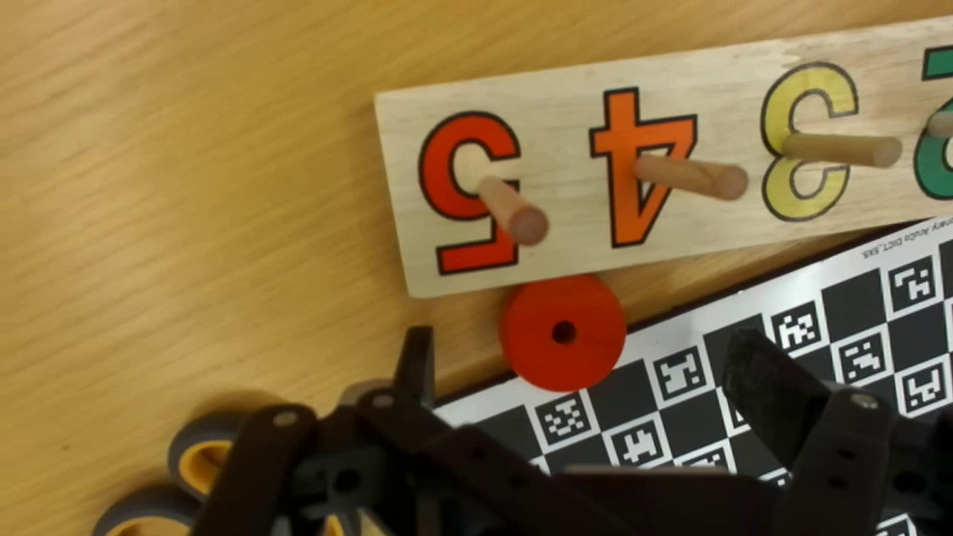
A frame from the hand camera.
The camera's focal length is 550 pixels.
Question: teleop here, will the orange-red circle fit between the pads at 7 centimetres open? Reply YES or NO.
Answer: YES

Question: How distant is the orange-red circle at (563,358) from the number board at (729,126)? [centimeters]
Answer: 7.6 centimetres

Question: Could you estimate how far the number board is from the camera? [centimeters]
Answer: 14.1 centimetres

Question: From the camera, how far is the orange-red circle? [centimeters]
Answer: 15.8 centimetres

